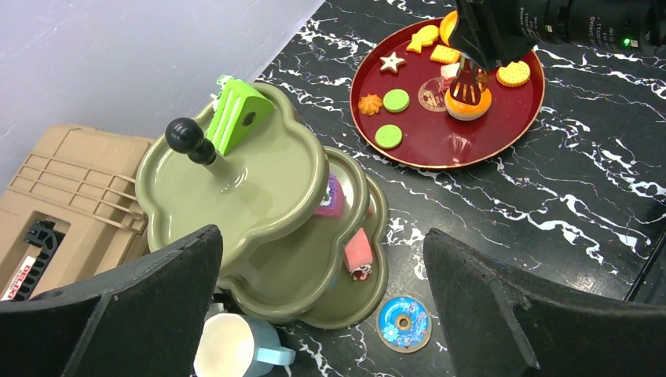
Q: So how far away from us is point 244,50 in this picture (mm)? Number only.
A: 690
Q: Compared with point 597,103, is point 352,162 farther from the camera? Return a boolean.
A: False
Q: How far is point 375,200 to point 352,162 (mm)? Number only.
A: 127
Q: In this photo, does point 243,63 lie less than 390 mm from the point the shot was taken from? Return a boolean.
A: False
